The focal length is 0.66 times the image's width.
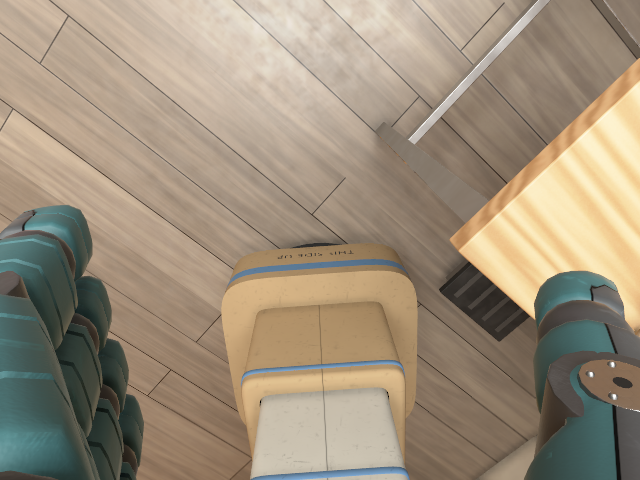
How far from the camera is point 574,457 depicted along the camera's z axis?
0.088 metres

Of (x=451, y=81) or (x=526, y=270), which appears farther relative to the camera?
(x=451, y=81)

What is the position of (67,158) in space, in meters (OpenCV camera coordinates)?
(-0.667, -0.215, 1.141)

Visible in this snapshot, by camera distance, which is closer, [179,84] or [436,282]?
[179,84]

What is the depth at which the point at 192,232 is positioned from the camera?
1.226 metres

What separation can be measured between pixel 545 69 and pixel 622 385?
1.192 meters

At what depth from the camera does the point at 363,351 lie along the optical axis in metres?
0.904

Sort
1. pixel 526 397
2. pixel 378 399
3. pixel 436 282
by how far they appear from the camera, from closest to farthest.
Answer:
1. pixel 378 399
2. pixel 436 282
3. pixel 526 397

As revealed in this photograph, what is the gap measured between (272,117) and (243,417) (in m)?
0.831

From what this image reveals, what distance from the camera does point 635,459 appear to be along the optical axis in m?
0.084

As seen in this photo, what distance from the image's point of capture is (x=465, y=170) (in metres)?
1.176

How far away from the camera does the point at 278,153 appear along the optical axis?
114.8 cm

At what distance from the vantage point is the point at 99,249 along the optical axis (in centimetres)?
123.9

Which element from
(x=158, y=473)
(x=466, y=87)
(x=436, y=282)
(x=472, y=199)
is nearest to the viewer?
(x=472, y=199)

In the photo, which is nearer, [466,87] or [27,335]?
[27,335]

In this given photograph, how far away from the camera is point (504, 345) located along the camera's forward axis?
4.572ft

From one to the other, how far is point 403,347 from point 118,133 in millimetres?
934

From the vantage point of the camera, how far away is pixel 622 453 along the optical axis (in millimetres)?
86

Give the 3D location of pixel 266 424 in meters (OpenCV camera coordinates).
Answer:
(-0.097, 0.336, 0.786)

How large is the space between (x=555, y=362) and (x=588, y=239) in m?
0.326

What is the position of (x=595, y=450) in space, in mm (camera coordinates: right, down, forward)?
(56, 43, 88)

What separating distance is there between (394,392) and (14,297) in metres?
0.853

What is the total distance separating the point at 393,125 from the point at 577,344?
1063 mm
